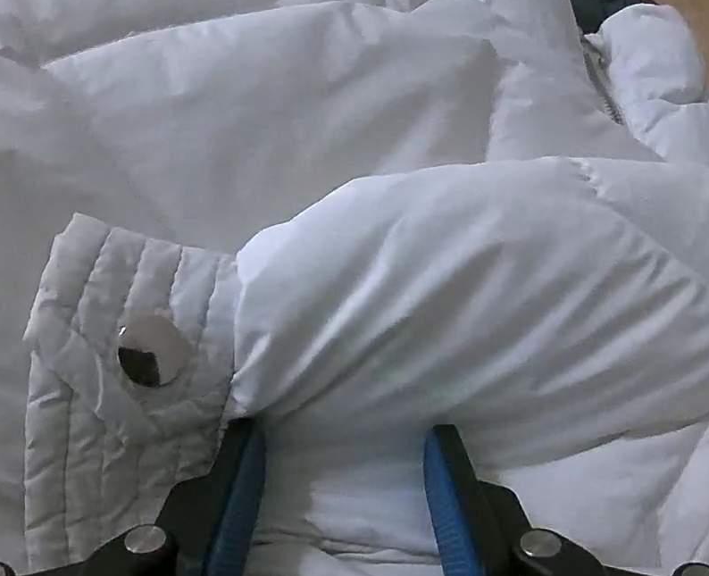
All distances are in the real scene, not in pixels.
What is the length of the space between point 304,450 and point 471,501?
0.123ft

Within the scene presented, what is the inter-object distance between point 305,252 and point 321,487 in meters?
0.048

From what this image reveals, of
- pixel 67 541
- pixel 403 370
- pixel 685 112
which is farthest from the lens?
pixel 685 112

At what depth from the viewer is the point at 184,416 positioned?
97mm

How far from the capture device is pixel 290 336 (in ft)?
0.330

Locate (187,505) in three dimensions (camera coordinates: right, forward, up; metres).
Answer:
(-0.026, 0.079, -0.034)

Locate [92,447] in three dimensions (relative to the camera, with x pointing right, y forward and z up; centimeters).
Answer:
(-4.7, 8.9, -2.9)

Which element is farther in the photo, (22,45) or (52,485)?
(22,45)

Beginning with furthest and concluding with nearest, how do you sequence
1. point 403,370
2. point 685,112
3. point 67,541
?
1. point 685,112
2. point 403,370
3. point 67,541

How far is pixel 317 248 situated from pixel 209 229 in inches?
1.27

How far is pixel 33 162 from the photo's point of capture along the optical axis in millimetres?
105

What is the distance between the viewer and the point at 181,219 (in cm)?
12.0

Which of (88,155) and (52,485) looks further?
(88,155)

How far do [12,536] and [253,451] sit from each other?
5.0 centimetres

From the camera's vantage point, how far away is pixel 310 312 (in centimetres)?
10.1

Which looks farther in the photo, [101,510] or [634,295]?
[634,295]

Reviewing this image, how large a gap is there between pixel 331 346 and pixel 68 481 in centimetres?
5.5

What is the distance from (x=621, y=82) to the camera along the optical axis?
0.839ft

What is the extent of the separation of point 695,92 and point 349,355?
0.923ft

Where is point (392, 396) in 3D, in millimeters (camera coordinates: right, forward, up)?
(8, 108, -21)

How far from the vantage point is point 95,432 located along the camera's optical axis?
0.089m

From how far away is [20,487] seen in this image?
8.2cm

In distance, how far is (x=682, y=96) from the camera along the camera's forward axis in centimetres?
25.2
